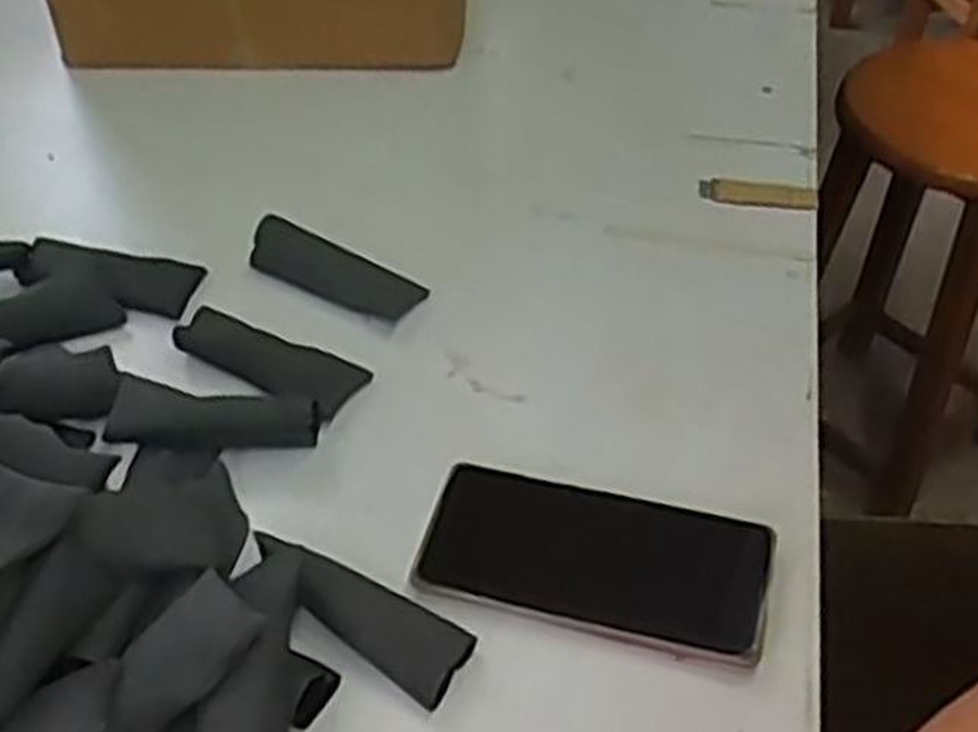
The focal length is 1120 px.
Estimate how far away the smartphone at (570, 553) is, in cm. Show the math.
Edges: (427, 525), (767, 599)
Real span parallel to the image plane ≈ 16.4 cm
Span in pixels = √((767 - 427)² + (599 - 525)²) = 348 px
Distance from the camera = focal length · real span / span in pixels = 1120 · 16.4 / 348 = 52.8 cm
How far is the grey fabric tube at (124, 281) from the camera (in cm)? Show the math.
Edges: (27, 255), (194, 293)
Real span parallel to the image plane ≈ 10.1 cm
Span in pixels = √((194 - 27)² + (293 - 255)²) = 171 px
Distance from the camera = focal length · real span / span in pixels = 1120 · 10.1 / 171 = 66.2 cm
